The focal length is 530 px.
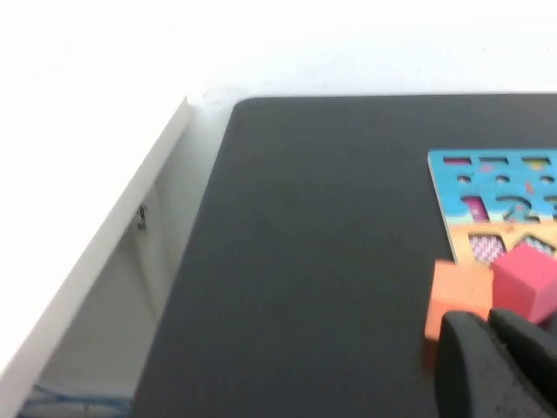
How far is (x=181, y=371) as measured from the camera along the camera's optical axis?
312 mm

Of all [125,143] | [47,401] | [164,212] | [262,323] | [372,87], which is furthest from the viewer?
[47,401]

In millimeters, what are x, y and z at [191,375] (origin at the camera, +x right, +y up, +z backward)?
(-52, -94, -309)

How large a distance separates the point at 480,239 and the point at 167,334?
0.780 ft

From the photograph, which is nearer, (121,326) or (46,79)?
(46,79)

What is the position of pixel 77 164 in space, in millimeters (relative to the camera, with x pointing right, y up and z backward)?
(-191, 47, -500)

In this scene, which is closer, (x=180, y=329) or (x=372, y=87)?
(x=180, y=329)

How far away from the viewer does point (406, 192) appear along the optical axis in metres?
0.46

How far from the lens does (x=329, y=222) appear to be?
16.76 inches

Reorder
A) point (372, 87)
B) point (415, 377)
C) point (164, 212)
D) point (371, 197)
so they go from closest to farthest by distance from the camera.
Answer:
point (415, 377) → point (371, 197) → point (372, 87) → point (164, 212)

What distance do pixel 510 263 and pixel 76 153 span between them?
0.40 meters

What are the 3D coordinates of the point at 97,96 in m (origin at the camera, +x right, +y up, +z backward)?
(-0.218, 0.141, -0.635)

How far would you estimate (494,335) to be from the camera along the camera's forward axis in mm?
100

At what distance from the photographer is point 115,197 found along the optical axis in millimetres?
452

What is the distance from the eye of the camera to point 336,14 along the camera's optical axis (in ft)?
1.92

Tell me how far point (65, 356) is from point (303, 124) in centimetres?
58.7

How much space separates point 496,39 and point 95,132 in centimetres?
44.5

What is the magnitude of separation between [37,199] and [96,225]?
0.235 feet

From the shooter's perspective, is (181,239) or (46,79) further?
(181,239)

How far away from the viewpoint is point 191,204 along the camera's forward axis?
2.402ft

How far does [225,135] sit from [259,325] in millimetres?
271

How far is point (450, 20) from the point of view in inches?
22.88

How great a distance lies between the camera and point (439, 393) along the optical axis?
0.11 metres
